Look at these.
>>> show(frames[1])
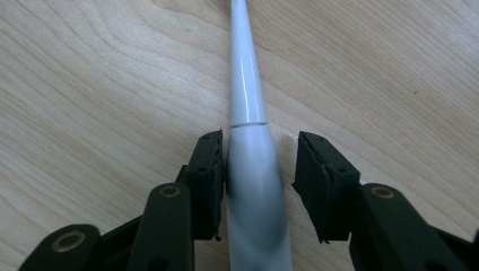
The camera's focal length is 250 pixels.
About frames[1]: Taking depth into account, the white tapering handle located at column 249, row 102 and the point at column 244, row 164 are 2 centimeters apart.
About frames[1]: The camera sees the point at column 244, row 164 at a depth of 9 centimeters.
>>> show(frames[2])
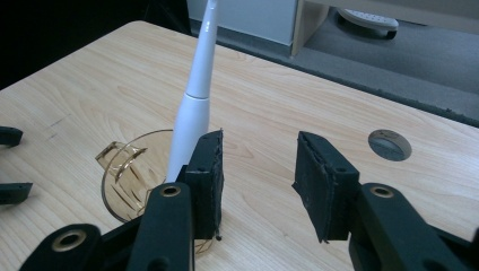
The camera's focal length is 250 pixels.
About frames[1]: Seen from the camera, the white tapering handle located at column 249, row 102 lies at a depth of 9 centimeters.
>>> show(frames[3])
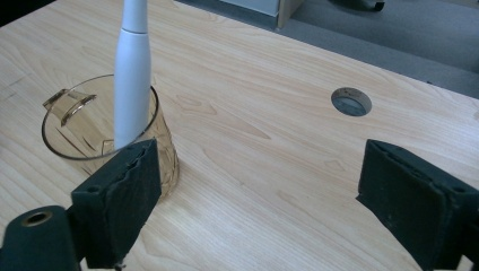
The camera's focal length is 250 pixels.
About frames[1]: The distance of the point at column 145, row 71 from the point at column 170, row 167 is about 5 centimeters.
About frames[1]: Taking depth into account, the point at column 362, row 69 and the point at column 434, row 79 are 4 centimeters apart.
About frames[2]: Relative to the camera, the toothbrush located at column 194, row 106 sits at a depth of 15 centimeters.
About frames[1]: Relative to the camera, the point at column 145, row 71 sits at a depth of 11 centimeters.
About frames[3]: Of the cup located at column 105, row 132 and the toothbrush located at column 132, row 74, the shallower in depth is the toothbrush.
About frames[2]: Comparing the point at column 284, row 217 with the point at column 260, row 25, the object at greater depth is the point at column 260, row 25.
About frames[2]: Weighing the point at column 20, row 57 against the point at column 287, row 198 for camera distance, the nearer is the point at column 287, row 198.
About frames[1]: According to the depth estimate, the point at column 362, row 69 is 12 centimeters from the camera.
